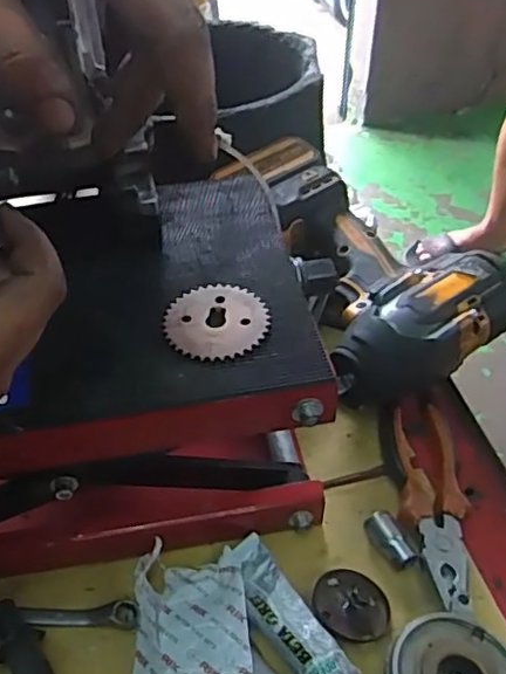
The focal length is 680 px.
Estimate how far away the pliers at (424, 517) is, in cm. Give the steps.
Opposite edges: (400, 406), (456, 613)
Real span across the line of sight ~ 15.4 cm
Span in pixels = sqrt((456 - 400)**2 + (613 - 406)**2) = 214 px
Distance = focal length * real span / span in pixels = 680 * 15.4 / 214 = 48.9 cm
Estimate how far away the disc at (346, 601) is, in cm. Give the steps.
Opposite edges: (311, 606), (390, 607)
Real span across the line of sight ~ 5.2 cm
Span in pixels = sqrt((390 - 311)**2 + (607 - 606)**2) = 79 px
Distance = focal length * real span / span in pixels = 680 * 5.2 / 79 = 44.8 cm
